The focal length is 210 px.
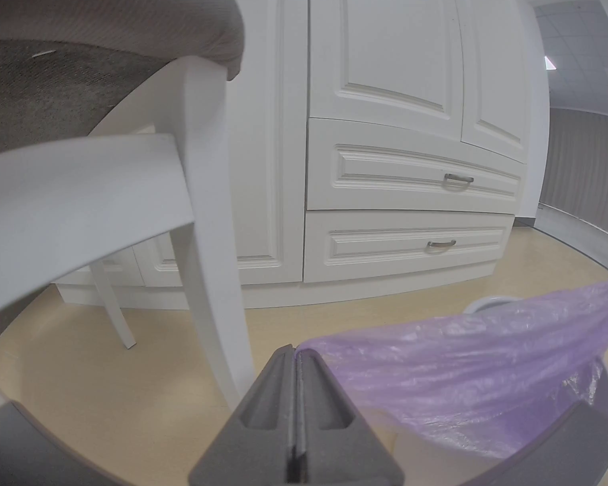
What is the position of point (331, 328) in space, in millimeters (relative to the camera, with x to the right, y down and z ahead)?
(67, 204, 470)

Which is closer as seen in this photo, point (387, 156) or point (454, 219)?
point (387, 156)

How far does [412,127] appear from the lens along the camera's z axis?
38.7cm

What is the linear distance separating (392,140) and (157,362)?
2.238 ft

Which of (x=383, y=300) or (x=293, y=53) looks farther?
(x=383, y=300)

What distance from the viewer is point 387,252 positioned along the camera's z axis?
1.678ft

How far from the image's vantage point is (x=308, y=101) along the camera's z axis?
1.122 ft

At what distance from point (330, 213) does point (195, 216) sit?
0.375m

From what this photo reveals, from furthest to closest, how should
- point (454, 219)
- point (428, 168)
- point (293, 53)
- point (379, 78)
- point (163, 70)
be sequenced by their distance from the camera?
1. point (454, 219)
2. point (428, 168)
3. point (379, 78)
4. point (293, 53)
5. point (163, 70)

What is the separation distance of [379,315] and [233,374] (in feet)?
1.533

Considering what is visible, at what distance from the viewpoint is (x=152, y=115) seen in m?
0.071

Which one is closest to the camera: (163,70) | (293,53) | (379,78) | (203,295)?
(163,70)

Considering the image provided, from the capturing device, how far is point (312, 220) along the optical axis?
17.23 inches

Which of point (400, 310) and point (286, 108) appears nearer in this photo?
point (286, 108)

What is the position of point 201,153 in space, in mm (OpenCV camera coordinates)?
(-42, -37, 76)

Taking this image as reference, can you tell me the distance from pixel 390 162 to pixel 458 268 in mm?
469

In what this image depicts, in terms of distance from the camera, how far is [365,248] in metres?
0.491

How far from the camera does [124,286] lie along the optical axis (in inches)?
16.59

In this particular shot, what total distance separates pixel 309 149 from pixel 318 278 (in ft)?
0.975

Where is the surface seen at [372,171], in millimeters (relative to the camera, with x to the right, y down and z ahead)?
(144, -150, 411)

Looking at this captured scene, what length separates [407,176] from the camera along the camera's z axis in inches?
16.87

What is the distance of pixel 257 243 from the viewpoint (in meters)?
0.437

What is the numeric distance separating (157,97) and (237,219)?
35.2 centimetres
